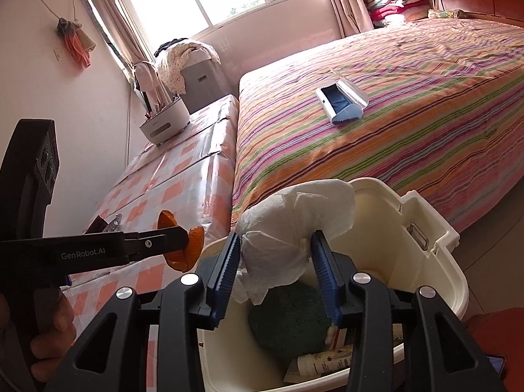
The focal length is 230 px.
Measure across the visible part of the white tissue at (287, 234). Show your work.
Actual size ≈ 4.5 cm
Edges: (265, 199), (307, 265)
Apparent size = sqrt((307 - 265)^2 + (265 - 199)^2) = 78 px
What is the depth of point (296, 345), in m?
0.22
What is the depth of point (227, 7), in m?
2.06
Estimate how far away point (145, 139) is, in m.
1.42
